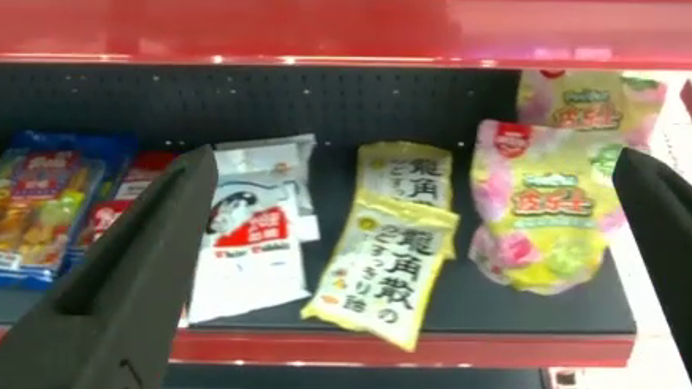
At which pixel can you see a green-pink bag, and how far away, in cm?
[556, 206], 53.8 cm

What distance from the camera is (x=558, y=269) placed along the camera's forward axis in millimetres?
583

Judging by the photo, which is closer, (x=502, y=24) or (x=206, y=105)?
(x=502, y=24)

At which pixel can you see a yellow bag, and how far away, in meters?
[391,253], 0.629 meters

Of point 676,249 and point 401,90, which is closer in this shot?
point 676,249

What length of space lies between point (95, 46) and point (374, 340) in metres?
0.420

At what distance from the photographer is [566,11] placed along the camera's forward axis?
26.3 cm

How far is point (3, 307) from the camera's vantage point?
632 millimetres

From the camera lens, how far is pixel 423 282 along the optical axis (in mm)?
601

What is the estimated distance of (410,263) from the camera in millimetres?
618

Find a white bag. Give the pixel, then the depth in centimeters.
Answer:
[254, 228], 64.0 centimeters

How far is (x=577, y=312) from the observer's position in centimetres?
59.7

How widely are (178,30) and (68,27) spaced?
60 mm

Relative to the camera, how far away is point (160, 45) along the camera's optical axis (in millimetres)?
288

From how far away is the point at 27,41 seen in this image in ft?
0.959

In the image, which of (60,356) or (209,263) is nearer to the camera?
(60,356)

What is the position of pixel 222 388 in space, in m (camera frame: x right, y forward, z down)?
(-0.220, 0.958, 0.348)

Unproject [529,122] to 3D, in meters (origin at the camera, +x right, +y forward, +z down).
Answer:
(0.229, 0.642, -0.090)

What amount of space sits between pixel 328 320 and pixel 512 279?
0.717 ft

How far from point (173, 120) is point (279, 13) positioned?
527 millimetres
